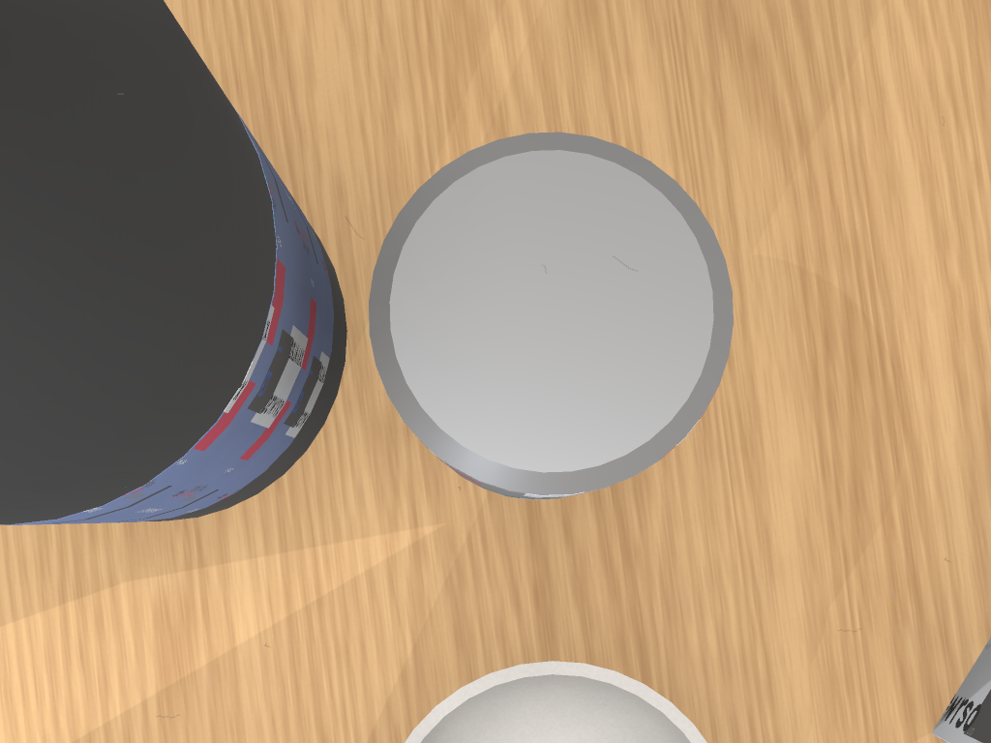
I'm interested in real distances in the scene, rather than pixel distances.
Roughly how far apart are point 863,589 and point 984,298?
0.075m

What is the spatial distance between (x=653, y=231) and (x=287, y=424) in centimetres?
9.6

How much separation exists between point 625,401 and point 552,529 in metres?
0.125

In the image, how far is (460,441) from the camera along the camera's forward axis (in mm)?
363

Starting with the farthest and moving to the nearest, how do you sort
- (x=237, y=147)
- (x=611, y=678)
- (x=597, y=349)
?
1. (x=611, y=678)
2. (x=597, y=349)
3. (x=237, y=147)

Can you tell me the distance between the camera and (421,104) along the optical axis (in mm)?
491

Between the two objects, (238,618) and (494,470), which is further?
(238,618)

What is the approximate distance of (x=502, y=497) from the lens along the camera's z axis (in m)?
0.484

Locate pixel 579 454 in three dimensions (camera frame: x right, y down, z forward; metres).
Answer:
(0.015, 0.015, 0.363)

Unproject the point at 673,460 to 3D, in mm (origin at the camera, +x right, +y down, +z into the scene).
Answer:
(42, 21, 485)

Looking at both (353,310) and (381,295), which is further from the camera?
(353,310)

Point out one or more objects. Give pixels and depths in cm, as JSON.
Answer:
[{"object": "can", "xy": [551, 314], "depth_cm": 36.5}]

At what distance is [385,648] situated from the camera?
1.581 feet

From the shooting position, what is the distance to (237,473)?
410 mm

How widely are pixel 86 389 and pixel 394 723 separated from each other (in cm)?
24.8

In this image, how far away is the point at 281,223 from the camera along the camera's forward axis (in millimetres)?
344

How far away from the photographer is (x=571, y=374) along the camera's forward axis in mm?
364

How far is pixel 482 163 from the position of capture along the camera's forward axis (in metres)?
0.367
